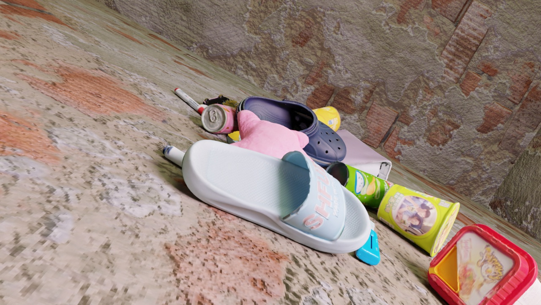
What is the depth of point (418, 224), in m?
0.696
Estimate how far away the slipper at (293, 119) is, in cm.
78.5
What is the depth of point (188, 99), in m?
0.889
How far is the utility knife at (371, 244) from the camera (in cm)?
61.1
